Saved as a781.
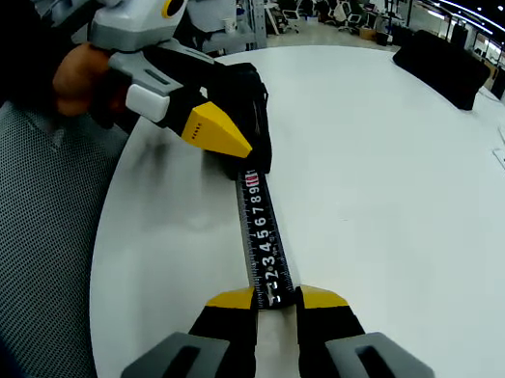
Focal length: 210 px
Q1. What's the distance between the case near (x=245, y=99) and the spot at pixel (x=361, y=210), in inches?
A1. About 4.9 inches.

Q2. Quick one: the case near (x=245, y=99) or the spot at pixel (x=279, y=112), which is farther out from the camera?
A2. The spot at pixel (x=279, y=112).

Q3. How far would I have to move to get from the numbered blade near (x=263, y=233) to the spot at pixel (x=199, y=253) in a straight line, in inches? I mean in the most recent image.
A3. About 2.1 inches.

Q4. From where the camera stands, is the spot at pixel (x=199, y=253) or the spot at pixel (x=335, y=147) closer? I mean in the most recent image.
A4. The spot at pixel (x=199, y=253).

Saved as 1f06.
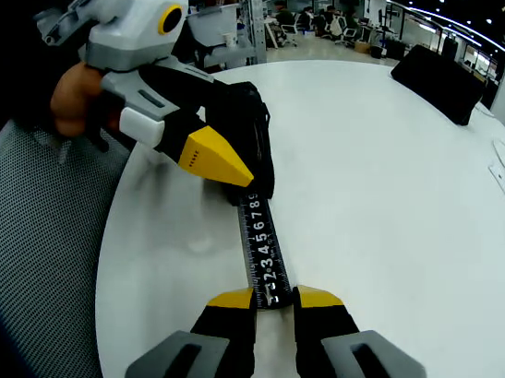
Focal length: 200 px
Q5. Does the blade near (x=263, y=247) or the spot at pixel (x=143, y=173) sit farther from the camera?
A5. The spot at pixel (x=143, y=173).

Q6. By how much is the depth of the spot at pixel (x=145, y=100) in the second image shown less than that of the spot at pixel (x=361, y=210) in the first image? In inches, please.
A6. 1.5 inches.

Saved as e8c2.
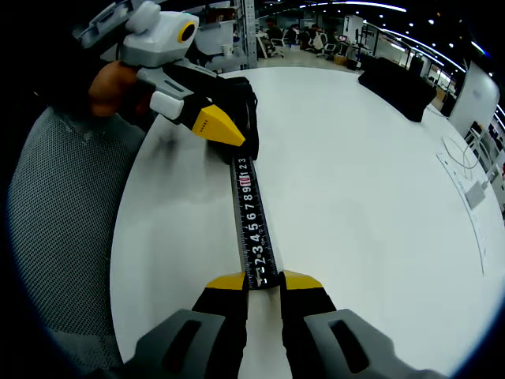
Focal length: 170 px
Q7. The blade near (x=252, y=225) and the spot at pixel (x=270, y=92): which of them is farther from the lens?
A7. The spot at pixel (x=270, y=92).

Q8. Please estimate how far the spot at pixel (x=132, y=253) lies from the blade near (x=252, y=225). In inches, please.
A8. About 5.5 inches.

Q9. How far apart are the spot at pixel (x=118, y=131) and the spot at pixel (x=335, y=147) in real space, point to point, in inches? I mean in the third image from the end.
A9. About 12.2 inches.

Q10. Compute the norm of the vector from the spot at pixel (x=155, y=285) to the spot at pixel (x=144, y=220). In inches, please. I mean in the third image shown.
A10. About 2.9 inches.

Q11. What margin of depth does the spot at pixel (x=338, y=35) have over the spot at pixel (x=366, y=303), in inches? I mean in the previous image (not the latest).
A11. About 127.8 inches.

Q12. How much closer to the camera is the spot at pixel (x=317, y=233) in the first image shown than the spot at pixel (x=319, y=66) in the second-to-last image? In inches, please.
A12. 9.4 inches.

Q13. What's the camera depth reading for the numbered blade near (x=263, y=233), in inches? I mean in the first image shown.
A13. About 5.3 inches.

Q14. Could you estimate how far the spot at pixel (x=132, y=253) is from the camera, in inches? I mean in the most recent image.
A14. About 5.3 inches.

